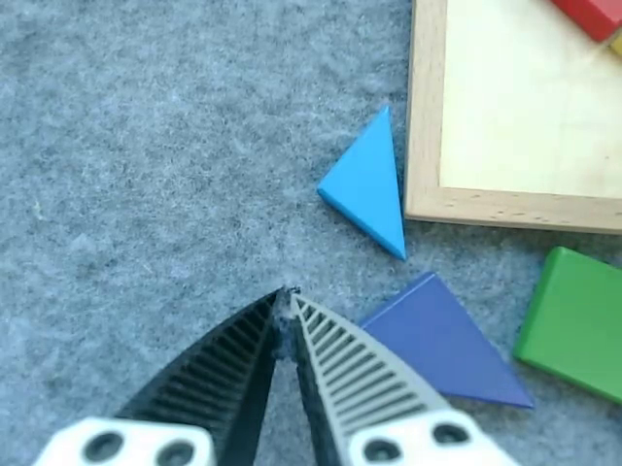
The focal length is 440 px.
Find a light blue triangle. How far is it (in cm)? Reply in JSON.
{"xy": [368, 185], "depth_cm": 12.7}
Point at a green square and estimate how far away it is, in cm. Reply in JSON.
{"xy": [573, 321], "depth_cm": 11.9}
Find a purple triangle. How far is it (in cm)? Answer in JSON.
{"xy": [437, 340], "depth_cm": 11.9}
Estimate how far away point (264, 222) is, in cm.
13.8
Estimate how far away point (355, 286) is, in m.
0.133
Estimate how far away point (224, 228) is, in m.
0.138
